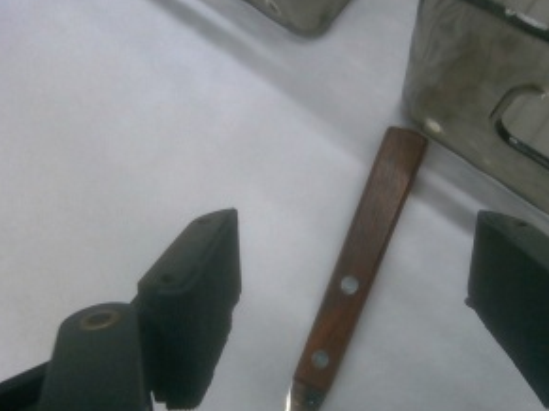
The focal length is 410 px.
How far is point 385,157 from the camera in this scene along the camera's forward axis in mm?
148

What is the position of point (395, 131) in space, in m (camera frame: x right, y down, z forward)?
(0.045, -0.028, 0.150)

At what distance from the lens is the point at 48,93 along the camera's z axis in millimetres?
192

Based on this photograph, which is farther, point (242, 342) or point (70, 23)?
point (70, 23)

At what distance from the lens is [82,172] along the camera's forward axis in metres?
0.18

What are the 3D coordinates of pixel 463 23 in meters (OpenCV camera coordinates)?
(0.043, -0.041, 0.089)

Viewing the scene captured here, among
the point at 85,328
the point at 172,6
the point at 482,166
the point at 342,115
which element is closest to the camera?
the point at 85,328

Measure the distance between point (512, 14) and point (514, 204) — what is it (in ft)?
0.28

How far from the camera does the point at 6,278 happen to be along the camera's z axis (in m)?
0.18

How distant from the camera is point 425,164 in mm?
153

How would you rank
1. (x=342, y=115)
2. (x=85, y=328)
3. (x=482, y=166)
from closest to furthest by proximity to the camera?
(x=85, y=328) → (x=482, y=166) → (x=342, y=115)

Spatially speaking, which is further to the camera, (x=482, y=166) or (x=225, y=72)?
(x=225, y=72)

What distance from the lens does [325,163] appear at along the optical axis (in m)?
0.16

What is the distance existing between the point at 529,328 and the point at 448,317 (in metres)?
0.07

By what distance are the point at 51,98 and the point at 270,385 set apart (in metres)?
0.15

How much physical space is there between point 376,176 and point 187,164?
0.08 meters

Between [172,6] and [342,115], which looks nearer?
[342,115]

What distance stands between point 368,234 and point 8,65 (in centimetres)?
17.9

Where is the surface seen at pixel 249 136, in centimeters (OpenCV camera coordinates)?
(-0.9, -2.8, 17.0)

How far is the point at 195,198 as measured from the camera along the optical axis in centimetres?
16.9

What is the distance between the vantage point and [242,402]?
0.15m

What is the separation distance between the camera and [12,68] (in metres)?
0.20
